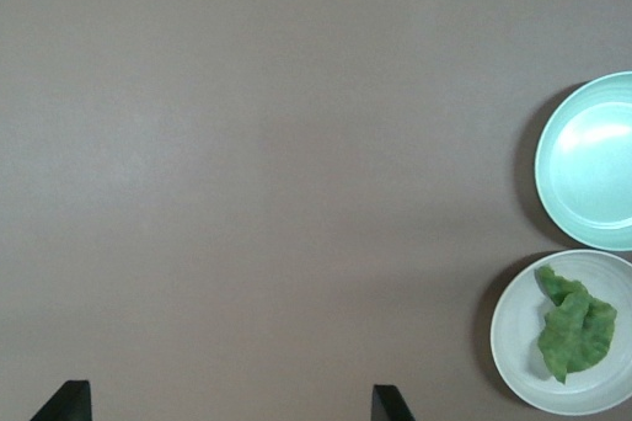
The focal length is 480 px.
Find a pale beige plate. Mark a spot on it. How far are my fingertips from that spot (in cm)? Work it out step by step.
Where the fingertips would meet: at (232, 408), depth ≈ 16.4 cm
Pale beige plate: at (517, 346), depth ≈ 57.1 cm
Ahead = object depth - fingertip depth = 57.1 - 16.4 = 40.7 cm
Right of the fingertips ≈ 31.8 cm
Down from the fingertips ≈ 8.0 cm
Distance = √(ahead² + right² + down²) = √(40.7² + 31.8² + 8.0²) = 52.3 cm
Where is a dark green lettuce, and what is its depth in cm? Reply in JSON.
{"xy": [574, 329], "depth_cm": 53.9}
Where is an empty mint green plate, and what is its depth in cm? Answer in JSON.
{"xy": [600, 159], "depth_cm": 54.5}
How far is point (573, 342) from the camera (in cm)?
54.2
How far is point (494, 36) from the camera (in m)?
0.541
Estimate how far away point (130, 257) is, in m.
0.584
